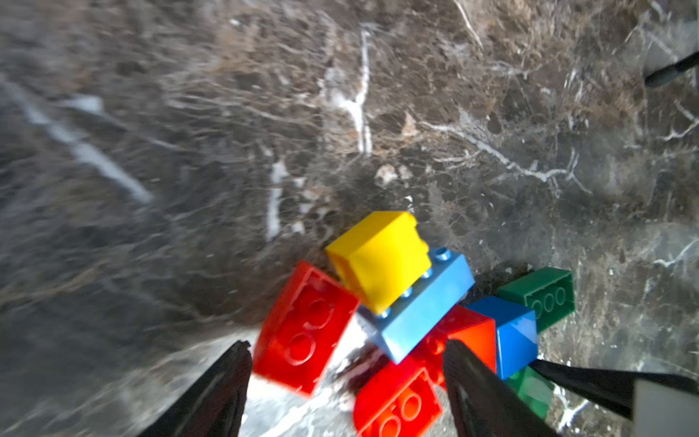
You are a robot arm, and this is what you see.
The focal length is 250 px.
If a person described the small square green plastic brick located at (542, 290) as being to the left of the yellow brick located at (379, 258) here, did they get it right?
no

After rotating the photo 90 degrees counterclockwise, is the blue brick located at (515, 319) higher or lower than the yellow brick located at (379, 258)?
higher

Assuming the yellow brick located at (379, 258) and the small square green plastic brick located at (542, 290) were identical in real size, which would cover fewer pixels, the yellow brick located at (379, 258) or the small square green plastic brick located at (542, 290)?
the small square green plastic brick

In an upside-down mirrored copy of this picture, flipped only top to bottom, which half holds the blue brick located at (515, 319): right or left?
right

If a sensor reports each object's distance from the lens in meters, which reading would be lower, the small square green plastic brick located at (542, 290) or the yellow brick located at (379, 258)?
the yellow brick

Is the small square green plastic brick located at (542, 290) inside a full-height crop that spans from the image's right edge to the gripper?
yes

